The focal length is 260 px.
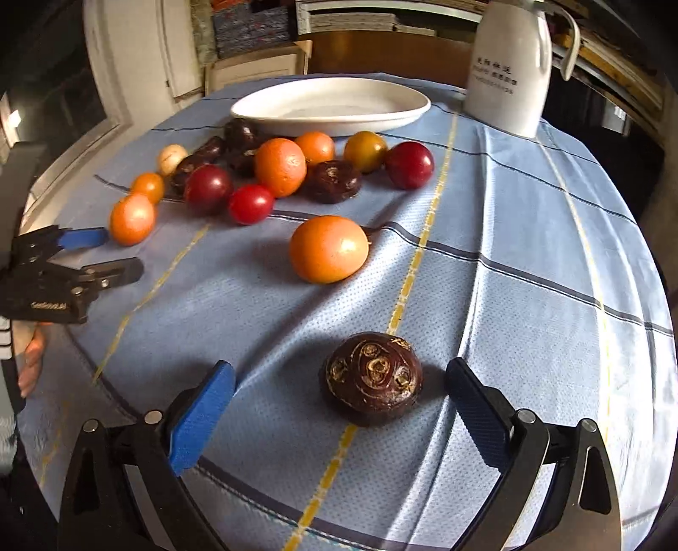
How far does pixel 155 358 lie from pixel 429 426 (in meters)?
0.15

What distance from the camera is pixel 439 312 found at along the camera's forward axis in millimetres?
131

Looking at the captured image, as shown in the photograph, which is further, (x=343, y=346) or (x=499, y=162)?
(x=499, y=162)

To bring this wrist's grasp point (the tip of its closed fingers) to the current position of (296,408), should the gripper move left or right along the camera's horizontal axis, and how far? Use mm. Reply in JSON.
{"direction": "left", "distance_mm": 21}

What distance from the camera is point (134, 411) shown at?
98 mm

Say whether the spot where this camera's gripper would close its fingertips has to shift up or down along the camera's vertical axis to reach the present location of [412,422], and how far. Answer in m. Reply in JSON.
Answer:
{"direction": "down", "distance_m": 0.022}

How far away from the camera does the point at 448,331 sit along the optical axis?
124mm

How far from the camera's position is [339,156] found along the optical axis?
22.3cm

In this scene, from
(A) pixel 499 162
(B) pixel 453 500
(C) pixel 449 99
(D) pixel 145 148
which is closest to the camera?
(B) pixel 453 500

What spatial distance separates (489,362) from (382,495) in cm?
8.2

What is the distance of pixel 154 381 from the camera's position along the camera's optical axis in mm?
109

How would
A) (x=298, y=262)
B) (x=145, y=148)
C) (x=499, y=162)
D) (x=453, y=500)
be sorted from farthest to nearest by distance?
(x=145, y=148), (x=499, y=162), (x=298, y=262), (x=453, y=500)

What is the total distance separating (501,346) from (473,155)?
22.0 centimetres

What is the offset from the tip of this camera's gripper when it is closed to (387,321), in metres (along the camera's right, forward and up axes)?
(0.022, 0.000, 0.020)

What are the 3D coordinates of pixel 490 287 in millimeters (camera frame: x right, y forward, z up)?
(89, 139, 1)

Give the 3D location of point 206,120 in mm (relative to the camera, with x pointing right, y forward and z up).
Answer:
(-242, 351, 304)

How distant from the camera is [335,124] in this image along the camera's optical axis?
0.671 feet

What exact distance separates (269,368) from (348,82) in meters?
0.45

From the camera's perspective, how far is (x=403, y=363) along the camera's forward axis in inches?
3.70

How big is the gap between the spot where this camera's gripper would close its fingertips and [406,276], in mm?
59

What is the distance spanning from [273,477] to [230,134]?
28.0cm

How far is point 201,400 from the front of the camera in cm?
7.7

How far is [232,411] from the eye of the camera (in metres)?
0.10

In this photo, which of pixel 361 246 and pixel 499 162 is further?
pixel 499 162

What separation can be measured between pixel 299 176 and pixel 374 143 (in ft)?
0.22

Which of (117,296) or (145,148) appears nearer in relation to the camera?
(117,296)

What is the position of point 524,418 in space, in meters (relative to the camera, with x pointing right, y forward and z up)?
(0.059, 0.061, -0.042)
